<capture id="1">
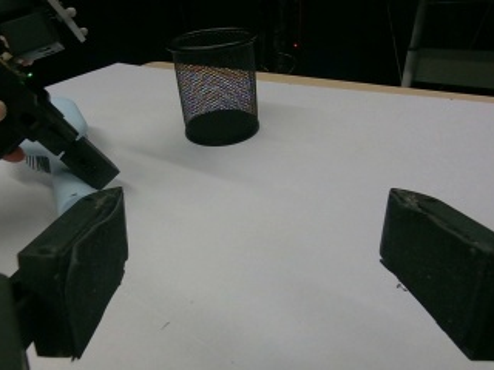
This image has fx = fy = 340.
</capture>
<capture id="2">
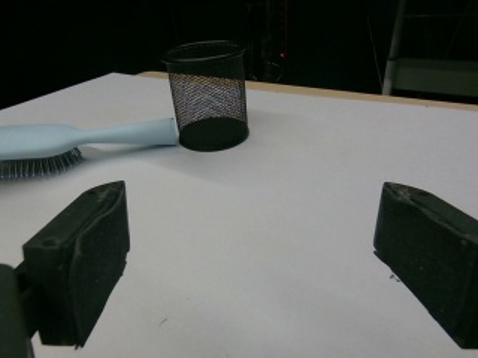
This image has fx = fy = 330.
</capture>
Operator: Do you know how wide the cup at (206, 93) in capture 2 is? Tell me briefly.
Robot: That'd be about 3.0 in.
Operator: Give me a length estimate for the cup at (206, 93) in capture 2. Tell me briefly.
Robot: It's 4.9 in long.
